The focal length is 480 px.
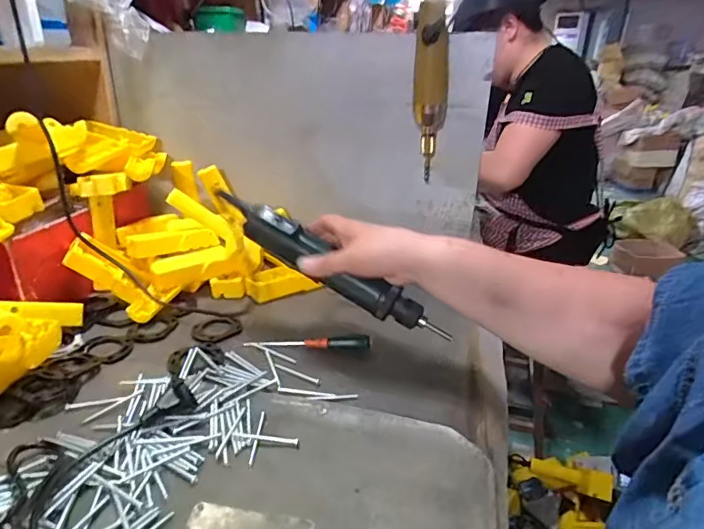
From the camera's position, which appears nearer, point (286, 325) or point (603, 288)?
point (603, 288)

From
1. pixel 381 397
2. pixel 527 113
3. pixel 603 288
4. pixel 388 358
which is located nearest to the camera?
pixel 603 288

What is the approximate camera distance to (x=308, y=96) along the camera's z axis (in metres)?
0.680

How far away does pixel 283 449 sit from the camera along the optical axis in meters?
0.394

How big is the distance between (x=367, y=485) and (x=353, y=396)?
102 mm

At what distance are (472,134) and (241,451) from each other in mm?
491

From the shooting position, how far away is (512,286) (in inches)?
16.52

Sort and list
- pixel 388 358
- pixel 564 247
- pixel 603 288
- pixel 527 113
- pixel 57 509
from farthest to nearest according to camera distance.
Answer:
pixel 564 247
pixel 527 113
pixel 388 358
pixel 603 288
pixel 57 509

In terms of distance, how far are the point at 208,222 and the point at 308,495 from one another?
0.432 metres

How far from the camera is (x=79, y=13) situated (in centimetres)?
66.0

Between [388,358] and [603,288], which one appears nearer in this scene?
[603,288]

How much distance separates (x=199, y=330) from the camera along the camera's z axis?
0.559m

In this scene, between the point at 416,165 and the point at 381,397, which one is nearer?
the point at 381,397

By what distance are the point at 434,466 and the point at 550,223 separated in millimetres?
984

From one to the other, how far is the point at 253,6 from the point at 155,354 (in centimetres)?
107.6

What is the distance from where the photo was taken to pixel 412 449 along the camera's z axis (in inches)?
15.63

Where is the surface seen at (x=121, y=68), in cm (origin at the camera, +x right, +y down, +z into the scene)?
(-34.3, -29.1, 70.3)

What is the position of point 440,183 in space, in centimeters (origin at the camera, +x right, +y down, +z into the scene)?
(12.3, -11.3, 68.1)

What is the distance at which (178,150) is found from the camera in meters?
0.751

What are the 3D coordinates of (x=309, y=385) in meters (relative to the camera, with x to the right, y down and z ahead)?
(-0.042, 0.120, 0.473)

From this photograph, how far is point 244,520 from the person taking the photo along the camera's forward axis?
1.086ft

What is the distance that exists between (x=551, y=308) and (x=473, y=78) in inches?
13.30

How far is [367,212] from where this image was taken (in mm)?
724
